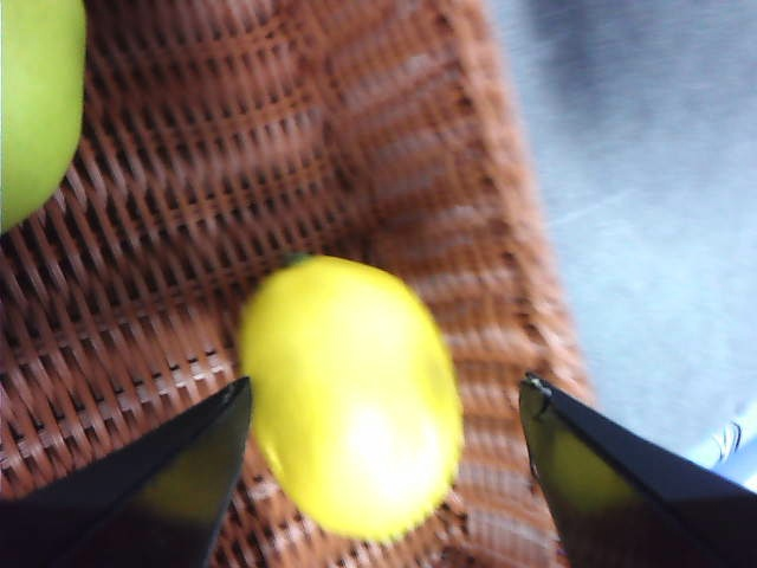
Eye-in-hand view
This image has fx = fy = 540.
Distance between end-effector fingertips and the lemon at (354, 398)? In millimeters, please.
10
